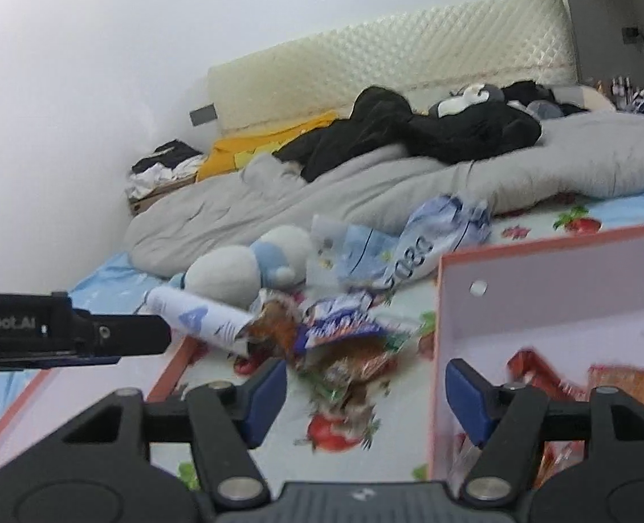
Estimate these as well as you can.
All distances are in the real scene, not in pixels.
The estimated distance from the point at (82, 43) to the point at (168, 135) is 78 centimeters.
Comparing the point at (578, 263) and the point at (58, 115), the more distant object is the point at (58, 115).
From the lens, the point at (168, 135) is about 229 centimeters away.
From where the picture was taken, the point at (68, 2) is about 153 centimeters away.
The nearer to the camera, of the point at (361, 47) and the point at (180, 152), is the point at (361, 47).
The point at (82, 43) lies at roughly 167 centimeters from the camera.
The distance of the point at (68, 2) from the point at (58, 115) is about 63 centimeters.
